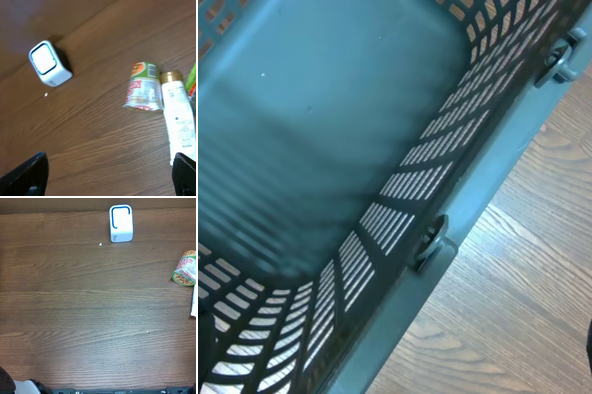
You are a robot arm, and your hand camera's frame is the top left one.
What's the depth of the tube @ (182,122) in this frame? Use cm. -> 39.1 cm.
Can you see if the tube @ (182,122) is left of the fingertips? True or false? -> False.
